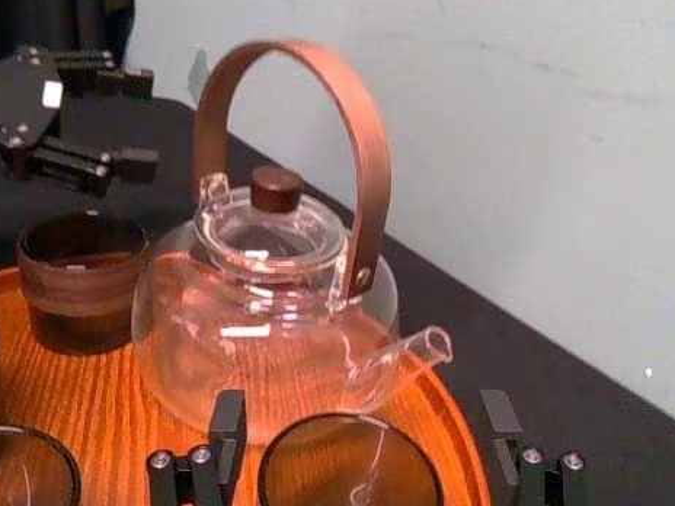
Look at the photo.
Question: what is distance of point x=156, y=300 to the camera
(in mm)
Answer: The camera is 280 millimeters from point x=156, y=300.

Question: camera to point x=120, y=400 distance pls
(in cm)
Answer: Roughly 30.2 centimeters.

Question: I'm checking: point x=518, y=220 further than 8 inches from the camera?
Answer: Yes.

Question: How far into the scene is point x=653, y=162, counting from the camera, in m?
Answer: Close to 0.343 meters.

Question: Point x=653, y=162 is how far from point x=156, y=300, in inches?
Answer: It's about 11.7 inches.

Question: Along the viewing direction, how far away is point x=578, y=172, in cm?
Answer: Point x=578, y=172 sits about 38.2 centimeters away.

